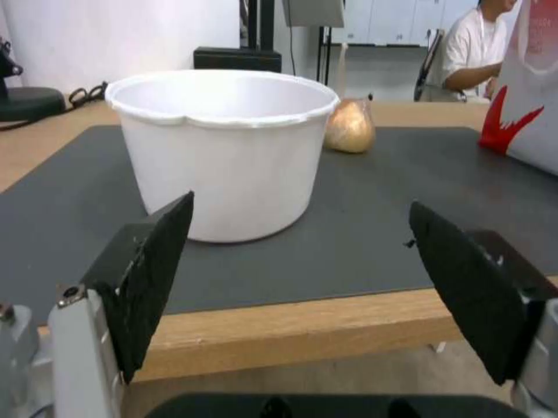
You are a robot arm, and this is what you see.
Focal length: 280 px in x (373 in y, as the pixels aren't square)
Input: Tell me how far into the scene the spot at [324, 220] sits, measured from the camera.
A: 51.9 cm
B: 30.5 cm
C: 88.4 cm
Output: B
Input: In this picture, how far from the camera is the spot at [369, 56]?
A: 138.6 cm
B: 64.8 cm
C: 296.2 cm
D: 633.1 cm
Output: C
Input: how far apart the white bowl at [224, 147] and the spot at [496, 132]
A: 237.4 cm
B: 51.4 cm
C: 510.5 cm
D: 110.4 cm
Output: B
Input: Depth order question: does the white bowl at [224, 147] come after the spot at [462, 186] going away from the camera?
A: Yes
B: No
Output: B
